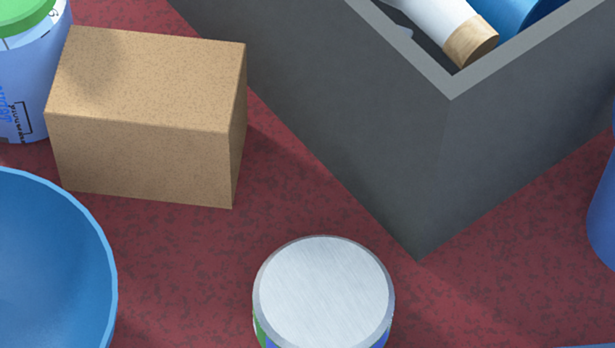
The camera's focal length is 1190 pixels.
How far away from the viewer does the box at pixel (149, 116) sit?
Roughly 28.0 inches.
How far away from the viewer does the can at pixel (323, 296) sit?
Roughly 27.7 inches.
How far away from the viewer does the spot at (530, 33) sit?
Roughly 25.3 inches.
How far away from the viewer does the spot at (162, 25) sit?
Roughly 34.0 inches.
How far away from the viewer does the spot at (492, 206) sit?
Roughly 30.6 inches.
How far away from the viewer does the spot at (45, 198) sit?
Roughly 28.0 inches.
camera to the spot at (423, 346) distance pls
Roughly 28.5 inches.
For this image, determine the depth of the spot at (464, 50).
Roughly 27.0 inches.
